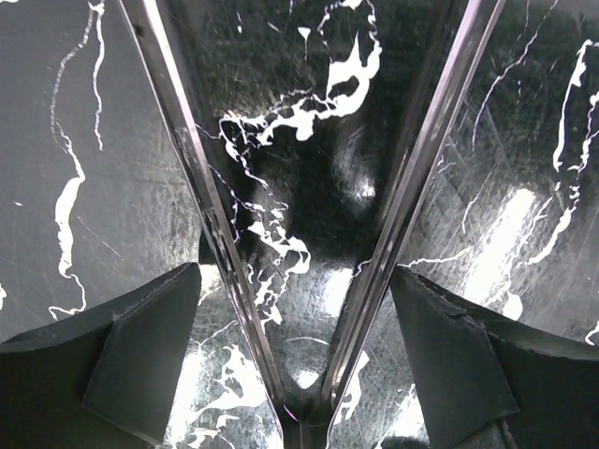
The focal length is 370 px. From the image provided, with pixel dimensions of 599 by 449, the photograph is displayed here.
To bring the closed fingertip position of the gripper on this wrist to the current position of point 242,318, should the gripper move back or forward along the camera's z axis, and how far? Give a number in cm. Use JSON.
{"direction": "forward", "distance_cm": 1.9}

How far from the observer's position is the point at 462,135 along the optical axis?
135 millimetres

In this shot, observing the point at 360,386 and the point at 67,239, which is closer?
the point at 67,239

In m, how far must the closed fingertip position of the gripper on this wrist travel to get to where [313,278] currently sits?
0.013

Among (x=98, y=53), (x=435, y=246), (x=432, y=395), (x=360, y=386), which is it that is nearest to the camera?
(x=432, y=395)

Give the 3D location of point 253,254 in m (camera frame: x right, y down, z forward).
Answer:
(-0.020, 0.012, 0.156)

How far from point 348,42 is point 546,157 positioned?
86 mm

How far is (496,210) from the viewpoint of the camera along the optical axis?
14.5cm

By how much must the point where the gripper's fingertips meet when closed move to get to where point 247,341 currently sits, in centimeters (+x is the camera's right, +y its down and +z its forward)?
(-2.3, 3.5, 2.4)

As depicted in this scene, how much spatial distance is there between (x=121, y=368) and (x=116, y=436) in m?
0.016

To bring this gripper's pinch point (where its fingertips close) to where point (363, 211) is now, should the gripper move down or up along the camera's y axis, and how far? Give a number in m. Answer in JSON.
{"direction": "up", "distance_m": 0.026}

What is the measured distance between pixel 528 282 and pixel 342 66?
0.120 m

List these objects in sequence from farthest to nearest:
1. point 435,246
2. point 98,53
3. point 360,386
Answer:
point 360,386 > point 435,246 > point 98,53

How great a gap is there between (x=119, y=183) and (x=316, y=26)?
0.096m

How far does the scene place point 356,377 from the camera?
179 millimetres

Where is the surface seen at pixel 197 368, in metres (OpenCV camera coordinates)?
(-0.051, 0.069, 0.180)

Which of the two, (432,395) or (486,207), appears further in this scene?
(486,207)

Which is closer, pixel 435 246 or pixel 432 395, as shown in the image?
pixel 432 395

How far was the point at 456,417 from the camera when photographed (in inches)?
3.61

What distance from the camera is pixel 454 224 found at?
0.486 feet

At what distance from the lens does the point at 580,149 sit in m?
0.136

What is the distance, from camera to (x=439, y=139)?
136mm

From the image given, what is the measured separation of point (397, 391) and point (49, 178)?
0.607 ft

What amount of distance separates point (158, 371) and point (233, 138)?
84 millimetres

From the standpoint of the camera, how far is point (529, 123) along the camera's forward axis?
0.435 feet

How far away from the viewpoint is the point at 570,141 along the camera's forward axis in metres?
0.135

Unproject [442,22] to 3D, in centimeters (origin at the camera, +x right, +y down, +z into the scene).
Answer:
(4.8, -6.9, 12.2)
